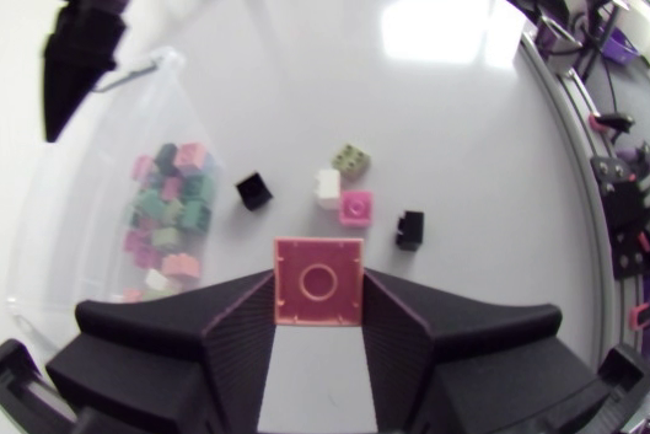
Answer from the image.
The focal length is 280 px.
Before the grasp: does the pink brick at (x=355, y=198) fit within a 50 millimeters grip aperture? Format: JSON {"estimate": true}
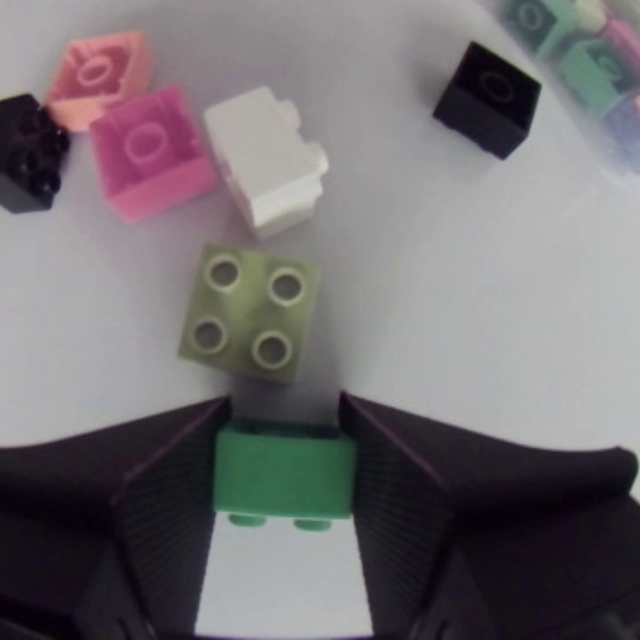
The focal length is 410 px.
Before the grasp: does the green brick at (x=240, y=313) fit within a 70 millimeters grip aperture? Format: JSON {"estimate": true}
